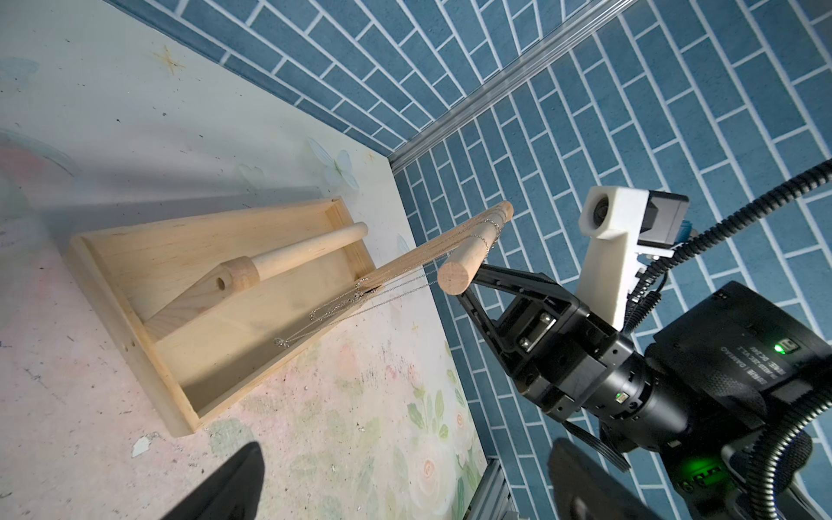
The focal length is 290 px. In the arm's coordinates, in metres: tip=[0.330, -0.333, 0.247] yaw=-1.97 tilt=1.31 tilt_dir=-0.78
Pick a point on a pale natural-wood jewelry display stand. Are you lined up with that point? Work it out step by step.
Pale natural-wood jewelry display stand: pixel (119, 314)
Spot straight below the gripper: (140, 481)
Error right in the image ~ -0.061 m
Error up in the image ~ 0.086 m
Image right, in the arm's axes = (cos(yaw), sin(yaw)) = (cos(-1.97), sin(-1.97)) = (-0.389, -0.921)
Image up, in the arm's axes = (-sin(yaw), cos(yaw)) = (0.921, -0.389)
Move = error right * image right + error up * image up = -0.061 * (-0.389, -0.921) + 0.086 * (0.921, -0.389) = (0.103, 0.023) m
New position = tip + move = (0.330, -0.333) + (0.103, 0.023) = (0.433, -0.310) m
Length of the move = sqrt(0.103**2 + 0.023**2) = 0.106 m
Lined up (within 0.02 m)? 0.106 >= 0.02, so no
